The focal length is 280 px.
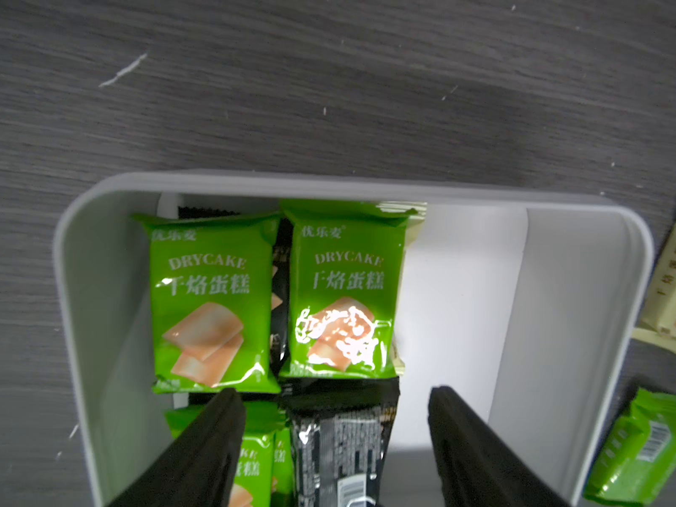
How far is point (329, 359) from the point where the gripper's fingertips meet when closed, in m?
0.025

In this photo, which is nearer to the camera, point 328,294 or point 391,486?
point 328,294

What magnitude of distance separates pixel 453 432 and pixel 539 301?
91mm

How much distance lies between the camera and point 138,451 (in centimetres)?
11.2

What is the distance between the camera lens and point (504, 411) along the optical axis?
165mm

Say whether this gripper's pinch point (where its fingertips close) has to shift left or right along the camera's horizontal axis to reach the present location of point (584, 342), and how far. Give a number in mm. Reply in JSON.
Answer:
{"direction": "right", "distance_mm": 102}

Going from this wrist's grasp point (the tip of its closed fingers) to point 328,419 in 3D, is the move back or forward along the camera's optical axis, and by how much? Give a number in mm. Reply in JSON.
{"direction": "forward", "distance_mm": 29}

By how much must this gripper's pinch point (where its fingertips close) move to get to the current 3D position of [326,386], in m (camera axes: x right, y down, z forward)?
(-0.001, 0.008, 0.033)

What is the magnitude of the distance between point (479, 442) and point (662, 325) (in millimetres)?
171

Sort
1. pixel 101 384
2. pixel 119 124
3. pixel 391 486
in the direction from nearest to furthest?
pixel 101 384 → pixel 119 124 → pixel 391 486

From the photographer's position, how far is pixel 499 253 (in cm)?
15.3

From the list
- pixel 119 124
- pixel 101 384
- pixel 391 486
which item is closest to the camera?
pixel 101 384

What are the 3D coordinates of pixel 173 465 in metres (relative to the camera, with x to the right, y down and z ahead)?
(-0.038, 0.045, 0.064)

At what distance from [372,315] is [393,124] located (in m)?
0.081

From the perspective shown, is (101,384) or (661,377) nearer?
(101,384)

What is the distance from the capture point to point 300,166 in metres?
0.129

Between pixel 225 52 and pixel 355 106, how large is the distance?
0.058 m

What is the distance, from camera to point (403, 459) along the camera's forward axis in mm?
181

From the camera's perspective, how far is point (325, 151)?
129 mm

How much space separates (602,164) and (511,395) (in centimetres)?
12.3

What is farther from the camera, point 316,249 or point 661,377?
point 661,377

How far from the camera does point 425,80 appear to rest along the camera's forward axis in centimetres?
12.7

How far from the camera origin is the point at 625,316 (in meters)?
0.105

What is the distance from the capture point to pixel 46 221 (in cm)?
12.0

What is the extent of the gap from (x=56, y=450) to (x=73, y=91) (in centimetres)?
17.1

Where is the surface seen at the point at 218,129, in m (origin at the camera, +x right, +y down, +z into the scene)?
(-0.052, -0.051, 0.120)

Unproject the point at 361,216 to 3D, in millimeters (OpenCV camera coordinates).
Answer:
(9, -13, 108)
